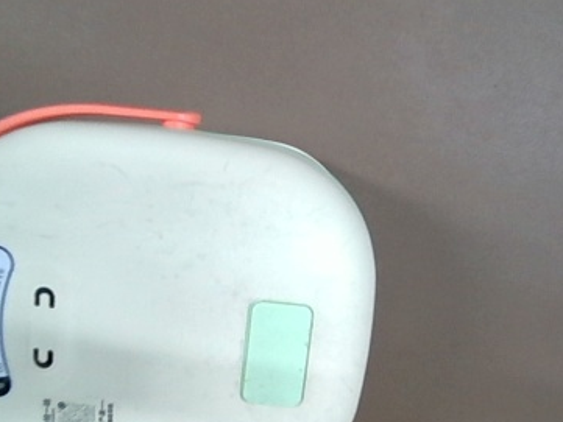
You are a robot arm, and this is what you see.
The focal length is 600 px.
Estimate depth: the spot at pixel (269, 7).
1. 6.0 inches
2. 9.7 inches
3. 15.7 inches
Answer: 3
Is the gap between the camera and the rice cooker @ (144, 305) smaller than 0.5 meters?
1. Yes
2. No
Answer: 1
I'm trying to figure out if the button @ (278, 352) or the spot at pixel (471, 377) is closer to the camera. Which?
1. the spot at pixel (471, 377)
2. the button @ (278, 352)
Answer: 2
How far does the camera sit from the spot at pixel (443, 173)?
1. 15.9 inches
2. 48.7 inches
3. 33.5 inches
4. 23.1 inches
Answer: 1
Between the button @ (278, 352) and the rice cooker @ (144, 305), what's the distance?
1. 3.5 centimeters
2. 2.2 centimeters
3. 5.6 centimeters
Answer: 3
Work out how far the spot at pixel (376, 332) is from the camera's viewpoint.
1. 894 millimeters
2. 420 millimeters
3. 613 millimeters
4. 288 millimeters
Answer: 2
